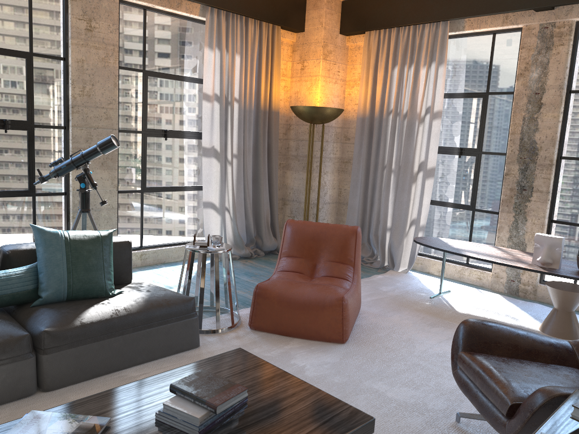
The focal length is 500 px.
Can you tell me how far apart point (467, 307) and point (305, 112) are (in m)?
2.63

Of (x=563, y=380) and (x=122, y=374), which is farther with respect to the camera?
(x=122, y=374)

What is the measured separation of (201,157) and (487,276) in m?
3.46

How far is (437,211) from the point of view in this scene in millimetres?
5833

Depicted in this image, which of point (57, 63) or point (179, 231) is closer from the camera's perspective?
point (57, 63)

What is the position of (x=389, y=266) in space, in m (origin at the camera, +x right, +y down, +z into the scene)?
(1.17, 0.58, 5.83)

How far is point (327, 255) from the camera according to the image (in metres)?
4.19

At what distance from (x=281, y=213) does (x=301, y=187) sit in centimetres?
52

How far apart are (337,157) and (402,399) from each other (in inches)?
165

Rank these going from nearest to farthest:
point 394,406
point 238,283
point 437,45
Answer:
point 394,406
point 238,283
point 437,45

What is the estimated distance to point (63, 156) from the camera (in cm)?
475

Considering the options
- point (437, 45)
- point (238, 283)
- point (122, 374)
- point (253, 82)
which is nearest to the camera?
point (122, 374)

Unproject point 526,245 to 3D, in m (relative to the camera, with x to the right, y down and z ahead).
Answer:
(2.39, 0.29, 5.07)

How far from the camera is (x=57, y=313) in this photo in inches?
113

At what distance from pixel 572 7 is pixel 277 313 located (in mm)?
3866

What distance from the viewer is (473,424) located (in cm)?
269

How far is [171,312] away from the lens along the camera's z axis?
10.7 ft

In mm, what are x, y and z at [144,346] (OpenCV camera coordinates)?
(-906, 810, 3131)

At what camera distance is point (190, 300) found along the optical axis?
11.1 ft

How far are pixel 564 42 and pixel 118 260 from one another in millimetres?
4411

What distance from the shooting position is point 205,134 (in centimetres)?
561

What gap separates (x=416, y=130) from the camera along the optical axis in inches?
222

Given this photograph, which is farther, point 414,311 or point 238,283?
point 238,283
